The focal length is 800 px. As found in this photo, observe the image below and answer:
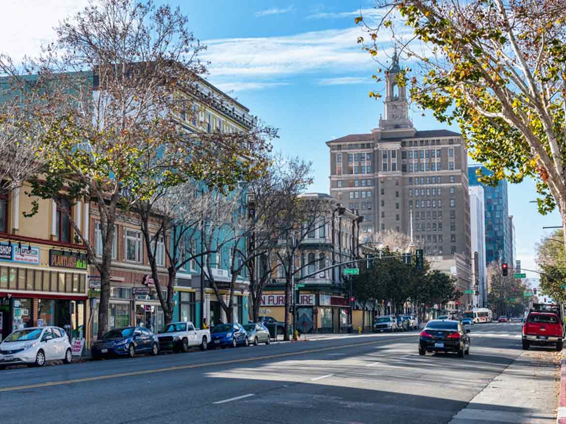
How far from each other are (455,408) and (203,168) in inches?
812

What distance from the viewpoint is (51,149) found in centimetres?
3285

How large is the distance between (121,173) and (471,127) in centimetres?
1666

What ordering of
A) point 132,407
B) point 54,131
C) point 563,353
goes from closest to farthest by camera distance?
point 132,407
point 54,131
point 563,353

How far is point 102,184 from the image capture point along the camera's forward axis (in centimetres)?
3756

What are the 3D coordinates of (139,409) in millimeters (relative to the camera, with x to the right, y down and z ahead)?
(-2477, 3424, 13822)

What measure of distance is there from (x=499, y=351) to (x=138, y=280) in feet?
76.5

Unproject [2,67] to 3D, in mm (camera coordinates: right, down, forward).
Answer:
(-11352, -5861, 32361)

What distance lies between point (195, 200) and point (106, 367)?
20947mm

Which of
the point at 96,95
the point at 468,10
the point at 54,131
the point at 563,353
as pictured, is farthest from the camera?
the point at 96,95

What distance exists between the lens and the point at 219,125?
2583 inches

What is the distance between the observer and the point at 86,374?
2207cm

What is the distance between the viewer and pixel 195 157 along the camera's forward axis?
3462 centimetres

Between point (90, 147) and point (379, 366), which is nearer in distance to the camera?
point (379, 366)

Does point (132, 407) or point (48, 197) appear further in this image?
point (48, 197)

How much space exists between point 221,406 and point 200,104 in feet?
75.0

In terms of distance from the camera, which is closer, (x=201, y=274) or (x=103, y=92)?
(x=103, y=92)

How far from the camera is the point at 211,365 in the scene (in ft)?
82.2

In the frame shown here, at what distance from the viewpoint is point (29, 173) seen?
3138 cm

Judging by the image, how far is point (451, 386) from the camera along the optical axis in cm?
2021

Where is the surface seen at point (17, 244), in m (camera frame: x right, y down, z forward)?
(-13.22, 1.62, 39.81)

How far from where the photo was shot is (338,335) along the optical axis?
7821 centimetres

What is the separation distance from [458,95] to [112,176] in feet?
106
